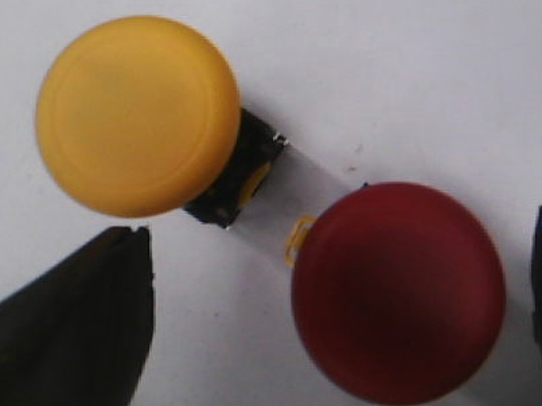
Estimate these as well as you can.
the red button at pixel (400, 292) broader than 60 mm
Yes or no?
No.
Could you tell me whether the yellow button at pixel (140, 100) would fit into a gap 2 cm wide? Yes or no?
No.
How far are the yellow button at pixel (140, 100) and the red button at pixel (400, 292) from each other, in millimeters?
Approx. 60 mm.
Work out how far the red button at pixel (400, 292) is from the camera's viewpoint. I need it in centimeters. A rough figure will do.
Approx. 12 cm.
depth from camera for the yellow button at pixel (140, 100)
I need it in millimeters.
Approx. 124 mm.
